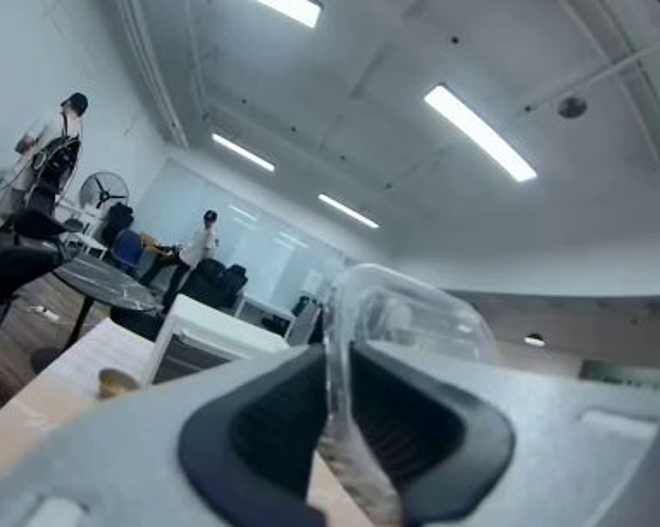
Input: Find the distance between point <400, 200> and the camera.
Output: 5.27 meters.
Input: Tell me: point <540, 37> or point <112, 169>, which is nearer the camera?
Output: Point <540, 37>.
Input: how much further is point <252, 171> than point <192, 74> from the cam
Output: 1.75 meters.
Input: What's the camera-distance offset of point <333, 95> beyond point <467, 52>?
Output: 1.33 meters.
